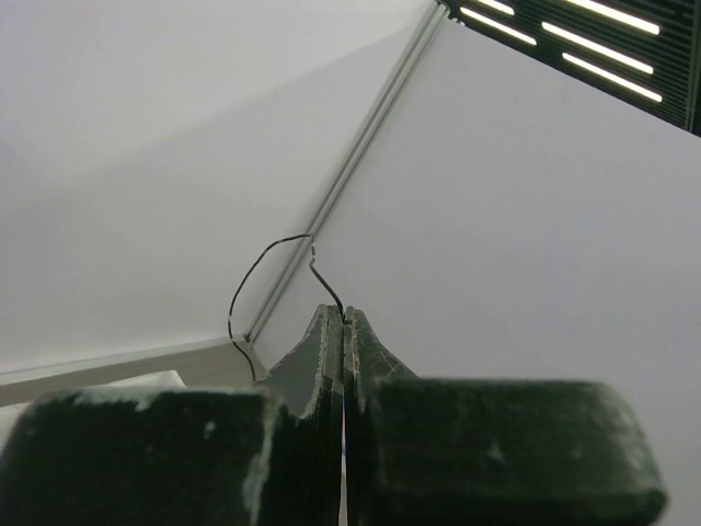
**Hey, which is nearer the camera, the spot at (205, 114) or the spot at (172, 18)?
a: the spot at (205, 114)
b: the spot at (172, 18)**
b

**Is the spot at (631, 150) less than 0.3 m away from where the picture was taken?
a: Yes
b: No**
b

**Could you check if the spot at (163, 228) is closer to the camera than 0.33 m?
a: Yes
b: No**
b

